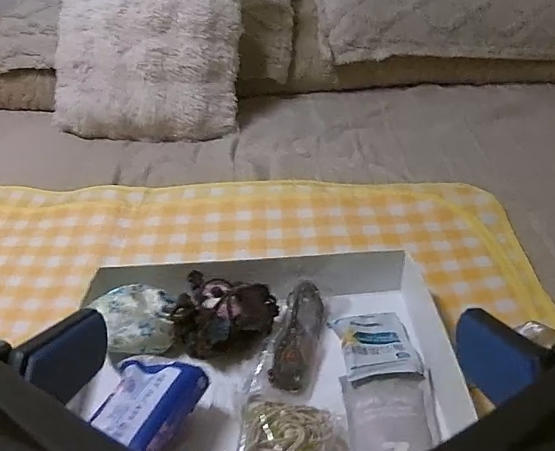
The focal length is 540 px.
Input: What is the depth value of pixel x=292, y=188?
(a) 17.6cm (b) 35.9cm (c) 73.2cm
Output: c
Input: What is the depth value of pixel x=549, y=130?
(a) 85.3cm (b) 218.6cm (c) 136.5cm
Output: a
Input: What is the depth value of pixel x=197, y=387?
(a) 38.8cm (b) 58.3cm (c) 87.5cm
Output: a
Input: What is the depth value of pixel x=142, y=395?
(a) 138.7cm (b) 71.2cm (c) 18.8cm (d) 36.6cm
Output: d
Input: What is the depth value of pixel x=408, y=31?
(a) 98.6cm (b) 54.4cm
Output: a
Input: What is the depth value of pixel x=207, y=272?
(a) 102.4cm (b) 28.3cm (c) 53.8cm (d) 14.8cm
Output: c
